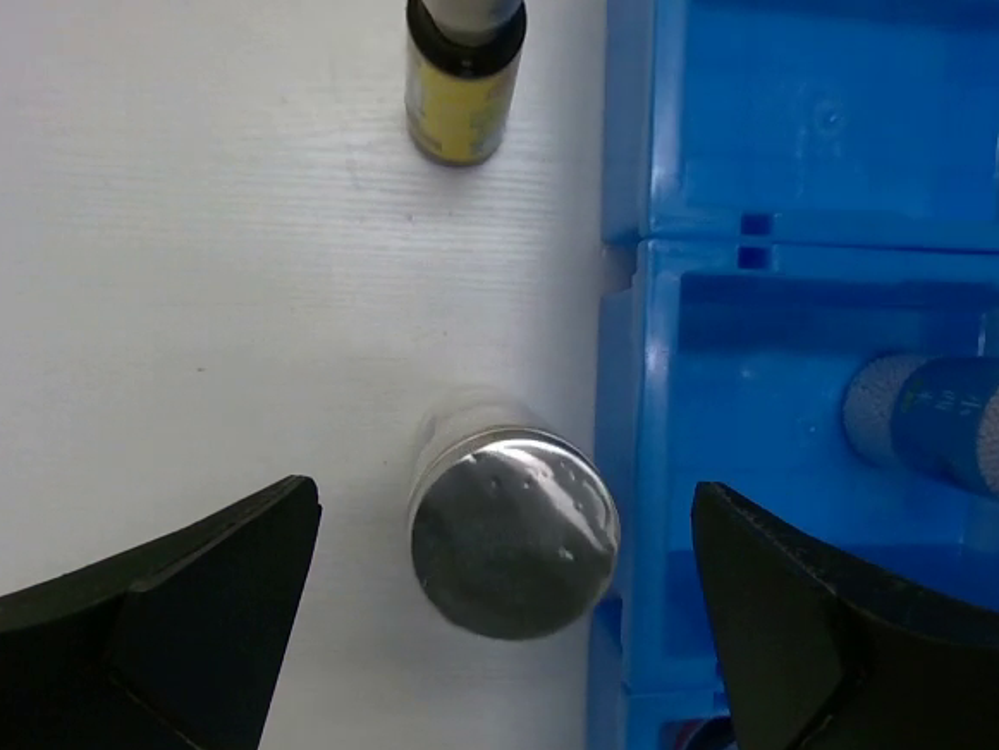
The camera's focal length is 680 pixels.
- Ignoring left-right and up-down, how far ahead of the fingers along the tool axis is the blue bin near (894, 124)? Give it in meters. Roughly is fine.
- 0.24 m
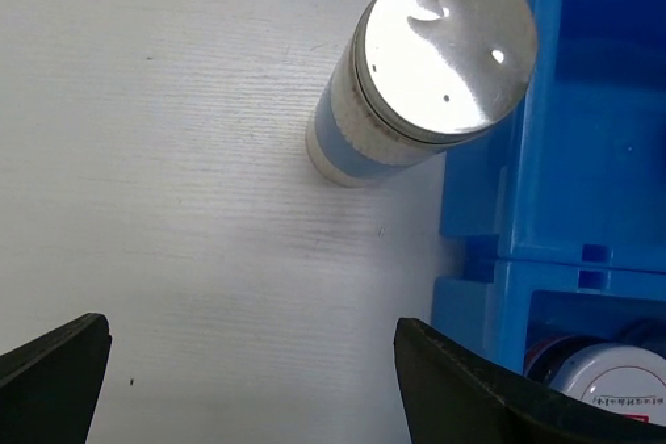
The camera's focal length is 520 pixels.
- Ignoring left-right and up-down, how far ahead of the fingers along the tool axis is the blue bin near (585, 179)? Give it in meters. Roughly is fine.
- 0.16 m
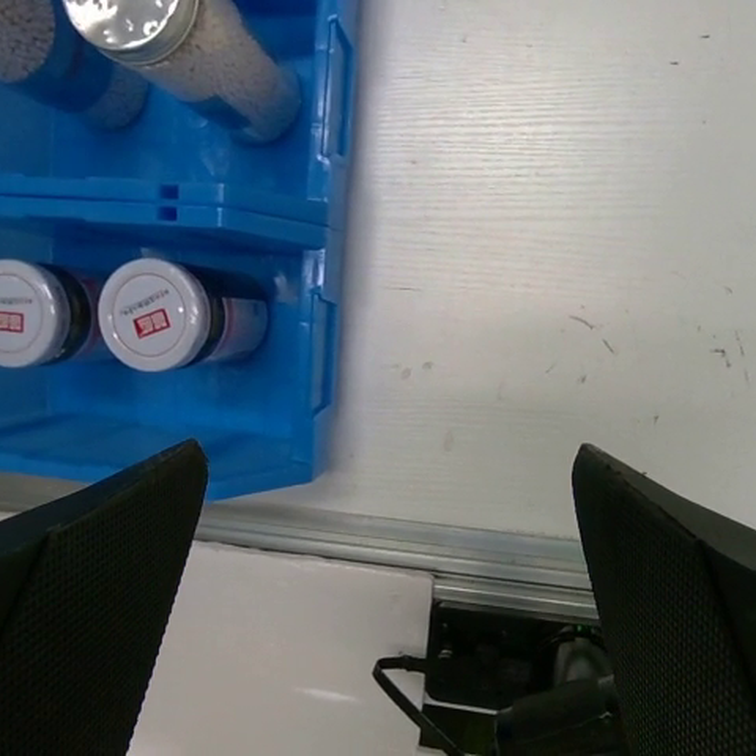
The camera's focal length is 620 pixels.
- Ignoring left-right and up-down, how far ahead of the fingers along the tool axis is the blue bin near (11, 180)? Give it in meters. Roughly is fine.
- 0.20 m
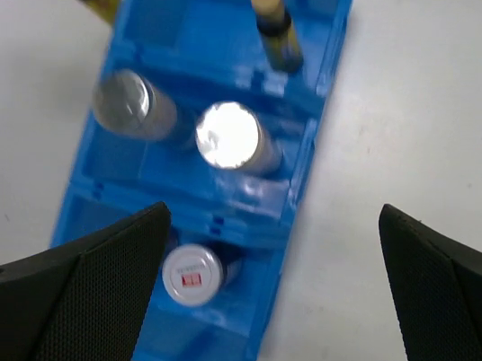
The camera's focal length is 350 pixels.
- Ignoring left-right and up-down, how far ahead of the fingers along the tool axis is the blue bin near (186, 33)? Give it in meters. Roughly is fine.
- 0.37 m
